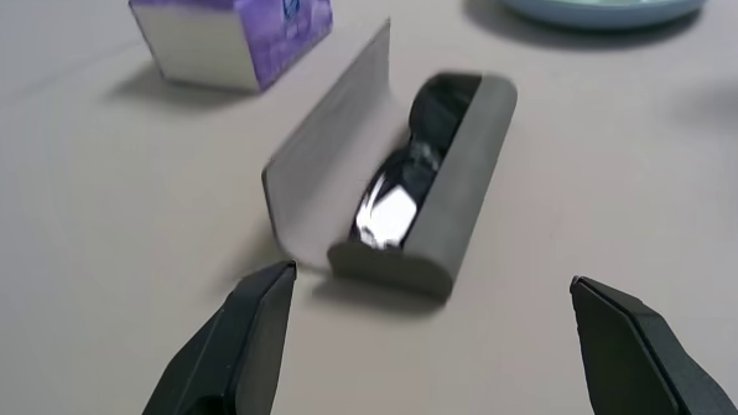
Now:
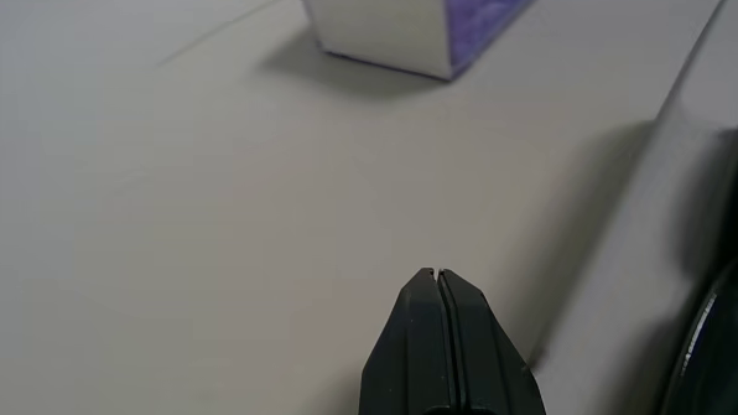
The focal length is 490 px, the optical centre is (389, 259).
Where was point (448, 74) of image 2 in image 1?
[258, 88]
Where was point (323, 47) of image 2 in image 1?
[165, 76]
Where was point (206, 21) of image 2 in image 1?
[55, 61]
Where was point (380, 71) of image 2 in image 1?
[210, 90]
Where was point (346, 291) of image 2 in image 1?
[194, 219]
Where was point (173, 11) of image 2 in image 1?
[20, 54]
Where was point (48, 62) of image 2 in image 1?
out of view
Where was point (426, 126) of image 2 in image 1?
[245, 122]
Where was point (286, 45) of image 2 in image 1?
[132, 76]
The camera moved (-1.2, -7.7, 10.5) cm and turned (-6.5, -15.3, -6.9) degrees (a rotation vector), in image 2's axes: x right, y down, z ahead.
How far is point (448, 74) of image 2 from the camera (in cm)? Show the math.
Same point in image 1: (258, 88)
Lens distortion: small
Corrected for the turn = (258, 88) rotated by (6.5, 15.3, 6.9) degrees = (414, 22)
Disparity in y = 22 − 74 = -52 px
Pixels from centre = 22 − 259 = -237 px
Depth = (focal length × move down − pixels from centre × move ahead) ÷ disparity = (490 × (-7.7) − (-237) × 10.5) ÷ (-52) = (-3773 − (-2488.5)) ÷ (-52) = -1284.5 ÷ (-52) = 24.7 cm
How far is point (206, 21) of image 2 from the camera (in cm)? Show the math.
Same point in image 1: (55, 61)
Lens distortion: small
Corrected for the turn = (55, 61) rotated by (6.5, 15.3, 6.9) degrees = (234, -6)
Disparity in x = 234 − 206 = 28 px
Pixels from centre = 234 − 389 = -155 px
Depth = (focal length × move right − pixels from centre × move ahead) ÷ disparity = (490 × (-1.2) − (-155) × 10.5) ÷ 28 = (-588 − (-1627.5)) ÷ 28 = 1039.5 ÷ 28 = 37.1 cm
